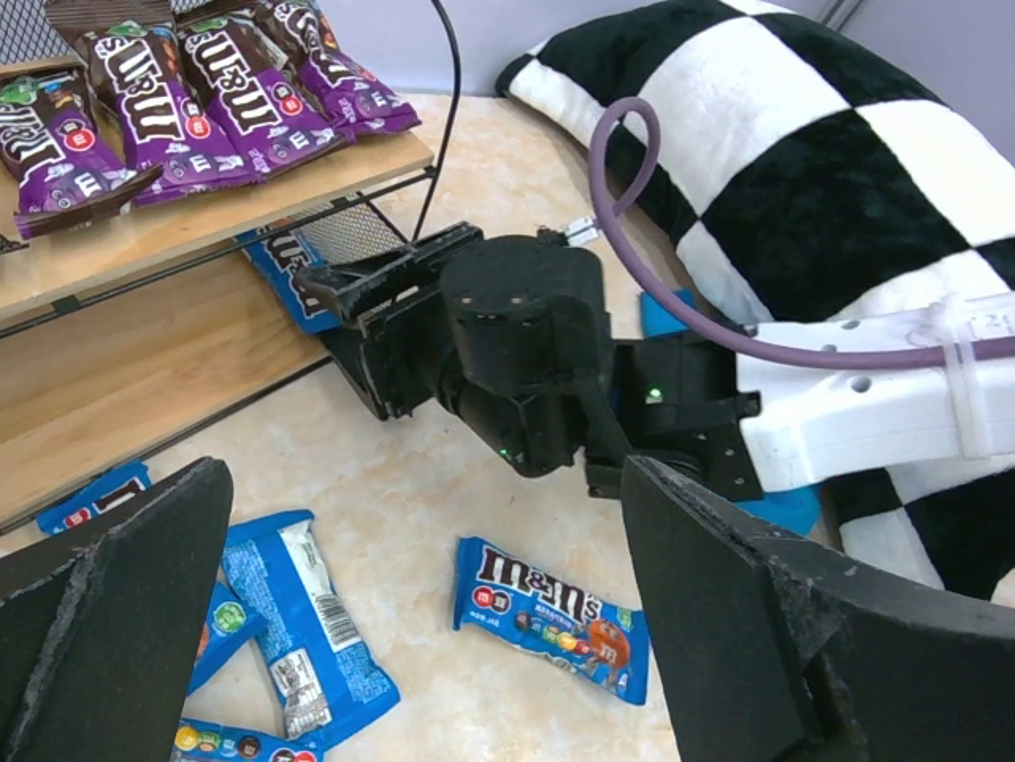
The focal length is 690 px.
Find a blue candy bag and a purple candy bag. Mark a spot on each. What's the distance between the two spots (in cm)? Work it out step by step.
Blue candy bag: at (519, 602), depth ≈ 41.5 cm
Purple candy bag: at (118, 32), depth ≈ 34.0 cm
Offset across the image ≈ 37.4 cm
Depth offset = 41.5 - 34.0 = 7.5 cm
Distance = sqrt(offset across the image^2 + depth offset^2) = sqrt(37.4^2 + 7.5^2) = 38.1 cm
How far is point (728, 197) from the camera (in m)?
0.59
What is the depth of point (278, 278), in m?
0.49
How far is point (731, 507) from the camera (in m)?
0.11
